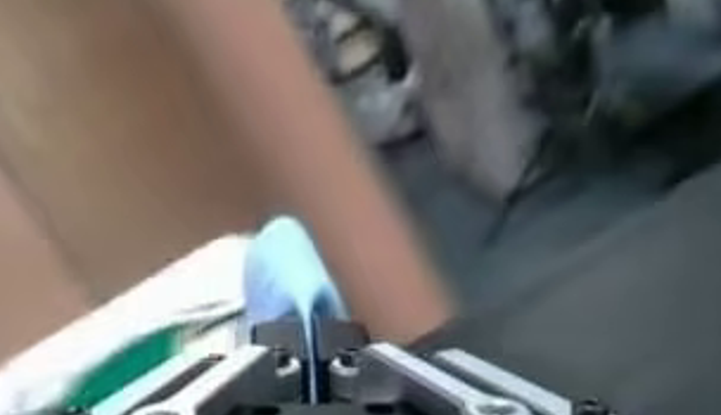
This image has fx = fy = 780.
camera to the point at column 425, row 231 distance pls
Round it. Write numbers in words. Two hundred ninety-four centimetres.
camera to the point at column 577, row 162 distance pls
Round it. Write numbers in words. Two hundred fifty-three centimetres.
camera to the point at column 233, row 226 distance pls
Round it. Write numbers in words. One hundred eighty-nine centimetres.
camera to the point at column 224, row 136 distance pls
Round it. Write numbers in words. One hundred eighty-eight centimetres.
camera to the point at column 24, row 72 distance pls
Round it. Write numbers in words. One hundred sixty-one centimetres.
